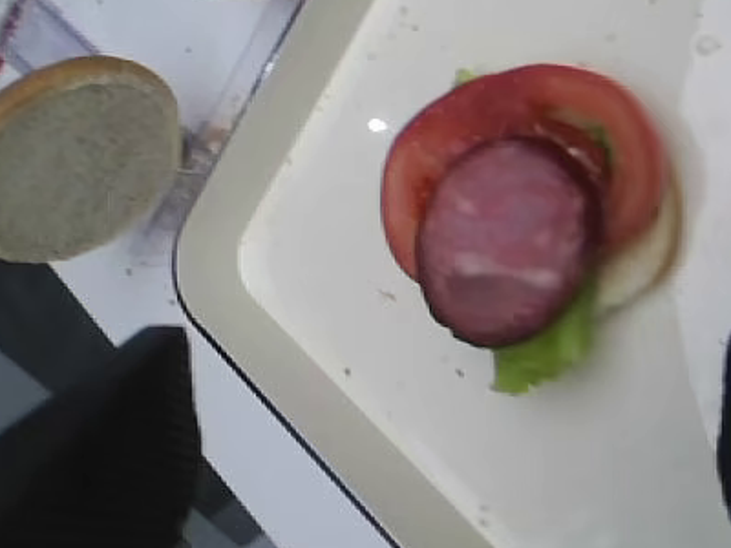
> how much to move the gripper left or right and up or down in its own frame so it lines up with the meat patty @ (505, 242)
13 millimetres right; 40 millimetres down
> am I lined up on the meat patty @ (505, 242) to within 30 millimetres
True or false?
False
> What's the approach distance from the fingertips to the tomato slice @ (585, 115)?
144 millimetres
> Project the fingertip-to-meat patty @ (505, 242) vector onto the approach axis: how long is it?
121 millimetres
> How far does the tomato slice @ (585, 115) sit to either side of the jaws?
37 millimetres right
